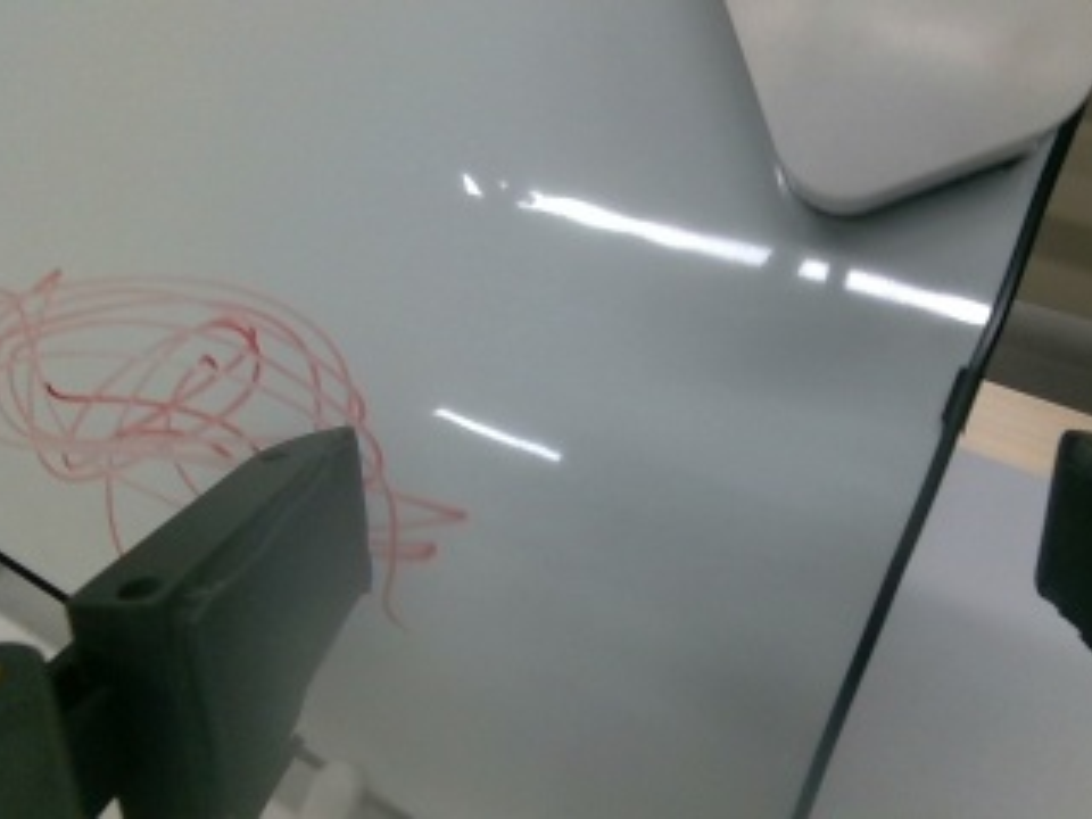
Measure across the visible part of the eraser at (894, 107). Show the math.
Real span ≈ 5.7 cm
Edges: (762, 107), (1076, 107)
Span in pixels = 1076 - 762 = 314 px
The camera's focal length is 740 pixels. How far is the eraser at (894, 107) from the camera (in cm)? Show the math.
Distance from the camera = focal length * real span / span in pixels = 740 * 5.7 / 314 = 13.4 cm
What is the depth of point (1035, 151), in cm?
15.2
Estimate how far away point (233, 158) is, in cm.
21.7
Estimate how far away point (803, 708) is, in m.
0.158
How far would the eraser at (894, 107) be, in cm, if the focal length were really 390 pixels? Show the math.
Distance from the camera = focal length * real span / span in pixels = 390 * 5.7 / 314 = 7.1 cm
